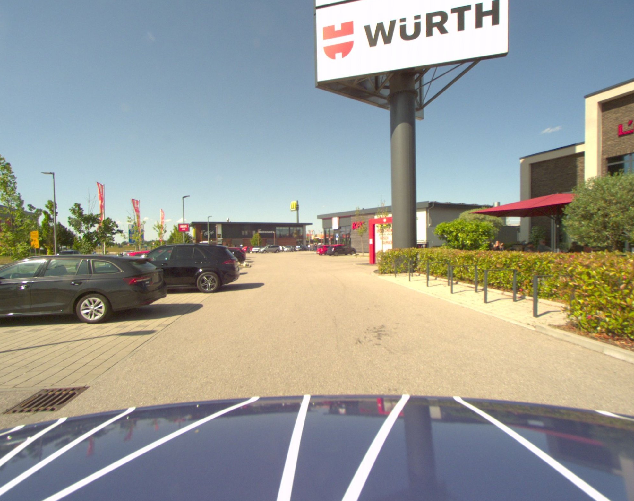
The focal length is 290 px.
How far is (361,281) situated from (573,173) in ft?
52.0

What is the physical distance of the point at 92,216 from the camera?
685 inches

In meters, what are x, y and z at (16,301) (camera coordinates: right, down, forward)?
(-6.02, 1.03, 5.64)

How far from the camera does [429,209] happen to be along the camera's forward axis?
104ft

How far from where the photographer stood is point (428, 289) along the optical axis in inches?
382

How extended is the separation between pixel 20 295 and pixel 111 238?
13828 millimetres

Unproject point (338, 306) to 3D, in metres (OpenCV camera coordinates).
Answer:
(0.55, 1.50, 7.94)

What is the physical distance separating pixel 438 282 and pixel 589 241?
5.19 m

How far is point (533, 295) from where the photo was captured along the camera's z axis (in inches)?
288

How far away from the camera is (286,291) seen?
1079 cm

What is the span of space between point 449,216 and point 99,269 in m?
33.7

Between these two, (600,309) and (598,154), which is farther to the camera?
(598,154)

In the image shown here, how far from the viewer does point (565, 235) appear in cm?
694

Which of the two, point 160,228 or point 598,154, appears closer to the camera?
point 598,154

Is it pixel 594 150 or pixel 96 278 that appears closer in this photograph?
pixel 96 278

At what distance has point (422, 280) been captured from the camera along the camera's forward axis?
12.4 meters

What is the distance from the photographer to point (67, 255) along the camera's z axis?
110 feet

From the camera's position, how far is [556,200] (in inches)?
443

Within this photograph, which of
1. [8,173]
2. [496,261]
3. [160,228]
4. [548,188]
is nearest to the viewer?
[496,261]

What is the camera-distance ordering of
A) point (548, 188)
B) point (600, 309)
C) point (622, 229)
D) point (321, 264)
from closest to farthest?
1. point (600, 309)
2. point (622, 229)
3. point (548, 188)
4. point (321, 264)

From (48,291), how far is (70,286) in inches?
15.4

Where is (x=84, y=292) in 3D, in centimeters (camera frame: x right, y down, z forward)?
(-479, 86, 585)

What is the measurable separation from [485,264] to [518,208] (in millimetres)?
4372
